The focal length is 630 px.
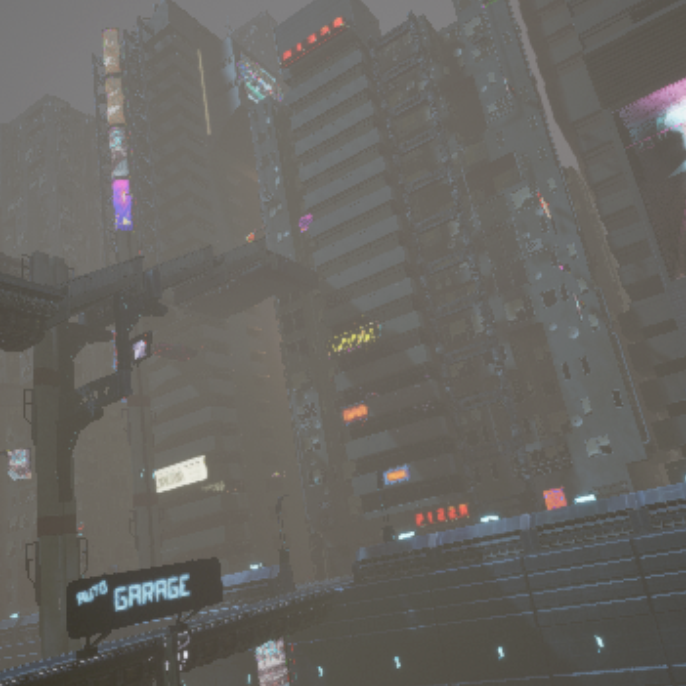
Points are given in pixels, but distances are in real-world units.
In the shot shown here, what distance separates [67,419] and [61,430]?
2.67 ft

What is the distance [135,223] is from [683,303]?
61.2 m

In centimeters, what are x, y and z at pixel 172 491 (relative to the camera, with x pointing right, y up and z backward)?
(-1711, -1518, -6554)

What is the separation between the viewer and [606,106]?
4651cm

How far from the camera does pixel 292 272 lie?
55.5 meters

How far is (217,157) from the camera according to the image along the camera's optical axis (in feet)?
262

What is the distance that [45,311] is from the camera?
35202 mm

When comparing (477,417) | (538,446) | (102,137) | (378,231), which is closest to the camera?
(538,446)

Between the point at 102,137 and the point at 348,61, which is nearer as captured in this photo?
the point at 348,61

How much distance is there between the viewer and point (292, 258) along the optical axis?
6189 cm

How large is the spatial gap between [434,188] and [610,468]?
28253mm

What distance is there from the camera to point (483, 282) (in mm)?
52648

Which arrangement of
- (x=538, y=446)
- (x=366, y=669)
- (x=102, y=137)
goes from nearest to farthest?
(x=366, y=669)
(x=538, y=446)
(x=102, y=137)

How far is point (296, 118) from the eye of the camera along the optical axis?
62781mm

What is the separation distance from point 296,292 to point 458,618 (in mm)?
34869

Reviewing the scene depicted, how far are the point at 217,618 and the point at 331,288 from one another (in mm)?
31371

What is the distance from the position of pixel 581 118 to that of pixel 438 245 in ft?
51.5

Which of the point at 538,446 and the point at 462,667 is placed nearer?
the point at 462,667

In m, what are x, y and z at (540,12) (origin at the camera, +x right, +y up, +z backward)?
(17.89, 29.70, -55.11)

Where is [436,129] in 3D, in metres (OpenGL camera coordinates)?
(8.39, 18.68, -54.41)

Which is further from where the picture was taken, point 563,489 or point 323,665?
point 563,489

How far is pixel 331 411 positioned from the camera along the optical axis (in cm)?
5798

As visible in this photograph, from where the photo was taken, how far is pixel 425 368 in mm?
50220
